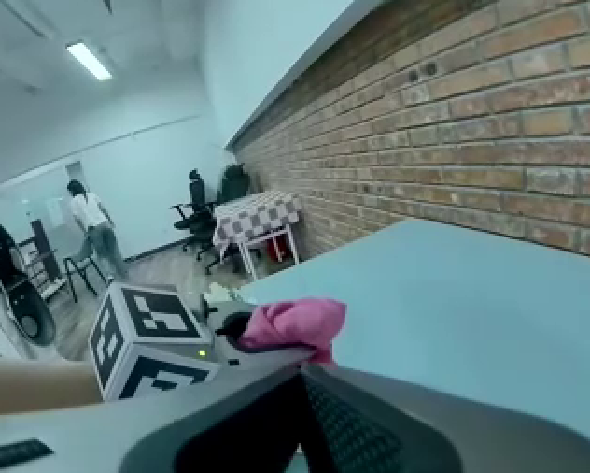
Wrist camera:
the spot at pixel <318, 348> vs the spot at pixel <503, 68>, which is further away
the spot at pixel <503, 68>

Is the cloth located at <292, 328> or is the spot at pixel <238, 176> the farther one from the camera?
the spot at pixel <238, 176>

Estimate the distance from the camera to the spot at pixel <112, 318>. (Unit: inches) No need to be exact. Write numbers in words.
seven inches

